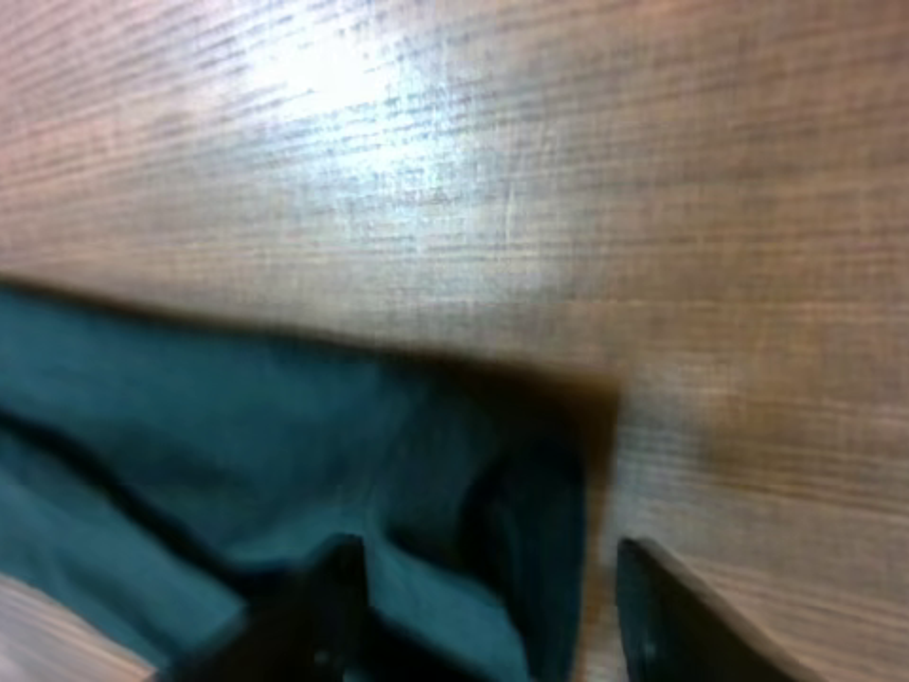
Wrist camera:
TCP to the dark fabric at column 137, row 455 along tool axis (centimeters) ... 8.2
